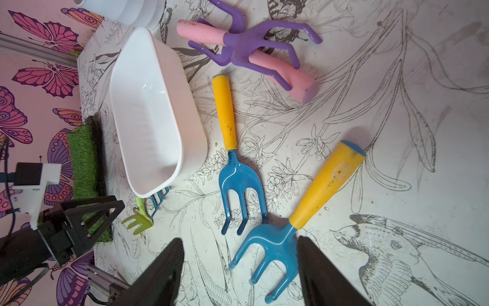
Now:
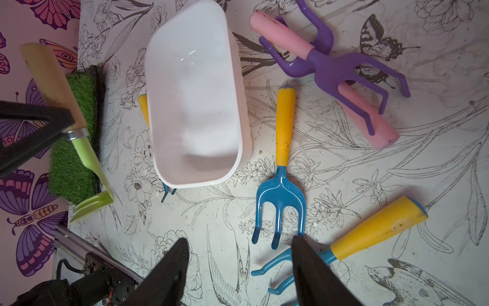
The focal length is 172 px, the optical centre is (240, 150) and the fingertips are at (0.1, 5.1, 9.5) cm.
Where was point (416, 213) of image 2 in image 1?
[349, 153]
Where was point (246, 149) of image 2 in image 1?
[199, 144]
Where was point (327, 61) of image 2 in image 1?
[238, 38]
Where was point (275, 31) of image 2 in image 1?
[195, 31]
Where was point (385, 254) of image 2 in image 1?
[345, 211]
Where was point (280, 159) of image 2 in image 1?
[227, 144]
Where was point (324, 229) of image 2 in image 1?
[284, 202]
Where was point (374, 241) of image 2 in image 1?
[322, 198]
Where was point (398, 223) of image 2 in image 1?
[337, 170]
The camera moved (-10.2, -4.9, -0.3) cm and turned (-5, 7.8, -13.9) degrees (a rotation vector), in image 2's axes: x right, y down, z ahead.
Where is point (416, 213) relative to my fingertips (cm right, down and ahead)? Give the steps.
Match in image 1: (349, 153)
Lens distortion: small
Without the rotation = (349, 153) rotated by (5, -7.8, 13.9) degrees = (317, 160)
Disparity in x = 317 - 416 = -99 px
Pixels from centre = 317 - 240 = 77 px
Depth = (focal length * move right - pixels from centre * move ahead) / disparity = (172 * (-10.2) - 77 * (-0.3)) / (-99) = (-1754.4 - (-23.1)) / (-99) = -1731.3 / (-99) = 17.5 cm
Right of the camera ~ 18.0 cm
Down from the camera ~ 6.0 cm
Offset = (right, down, depth) - fingertips = (18.0, 6.0, 17.5) - (0.1, 5.1, 9.5) = (17.9, 0.9, 8.0) cm
Between the fingers? no
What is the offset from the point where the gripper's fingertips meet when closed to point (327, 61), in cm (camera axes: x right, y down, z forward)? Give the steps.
Match in image 1: (238, 38)
Lens distortion: small
Without the rotation = (238, 38) rotated by (5, -7.8, 13.9) degrees = (245, 16)
Disparity in x = 245 - 327 = -82 px
Pixels from centre = 245 - 240 = 5 px
Depth = (focal length * move right - pixels from centre * move ahead) / disparity = (172 * (-10.2) - 5 * (-0.3)) / (-82) = (-1754.4 - (-1.5)) / (-82) = -1752.9 / (-82) = 21.4 cm
Right of the camera ~ 11.0 cm
Down from the camera ~ -10.2 cm
Offset = (right, down, depth) - fingertips = (11.0, -10.2, 21.4) - (0.1, 5.1, 9.5) = (10.9, -15.3, 11.9) cm
Between the fingers? no
